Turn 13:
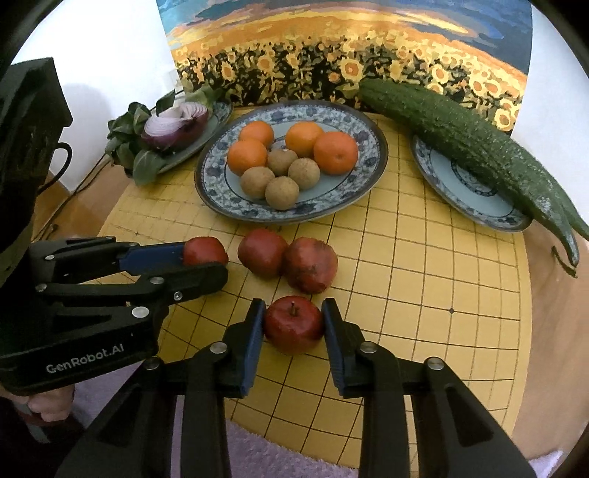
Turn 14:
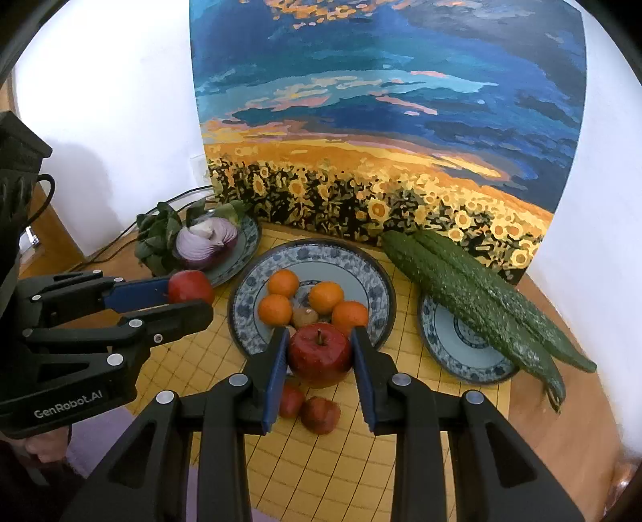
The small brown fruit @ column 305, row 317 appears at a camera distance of 23 cm.
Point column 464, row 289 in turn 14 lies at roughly 21 cm from the camera.
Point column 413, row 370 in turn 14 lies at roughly 21 cm from the camera.
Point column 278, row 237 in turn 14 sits 35 cm from the camera.
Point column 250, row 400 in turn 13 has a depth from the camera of 11 cm.
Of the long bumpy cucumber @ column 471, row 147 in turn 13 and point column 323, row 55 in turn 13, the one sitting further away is point column 323, row 55 in turn 13.
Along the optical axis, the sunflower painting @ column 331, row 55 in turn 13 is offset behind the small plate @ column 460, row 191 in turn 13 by 4 cm.
